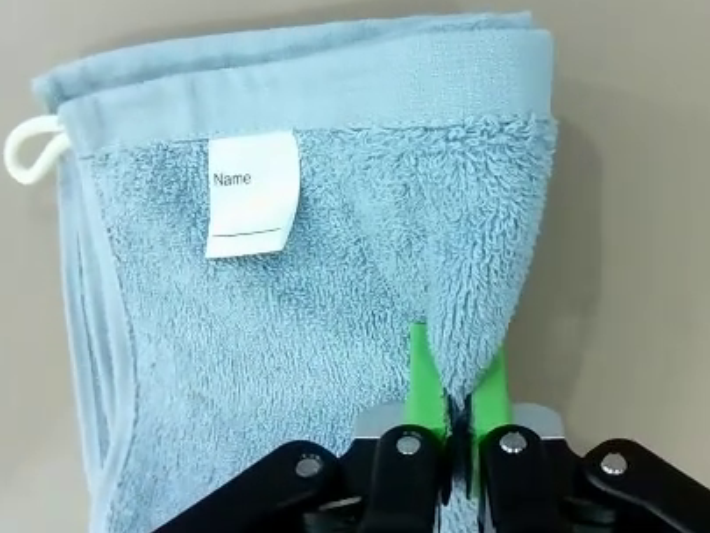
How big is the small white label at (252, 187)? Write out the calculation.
Real size ≈ 2.8 cm
Edges: (252, 135), (252, 253)
Size in pixels = 253 - 135 = 118 px
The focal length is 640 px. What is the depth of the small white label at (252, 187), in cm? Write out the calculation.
Distance = focal length × real size / size in pixels = 640 × 2.8 / 118 = 15.2 cm
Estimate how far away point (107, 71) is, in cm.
16.0
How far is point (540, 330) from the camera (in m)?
0.180
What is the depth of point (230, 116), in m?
0.148
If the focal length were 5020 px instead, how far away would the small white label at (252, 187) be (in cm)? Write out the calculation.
Distance = focal length × real size / size in pixels = 5020 × 2.8 / 118 = 119.1 cm
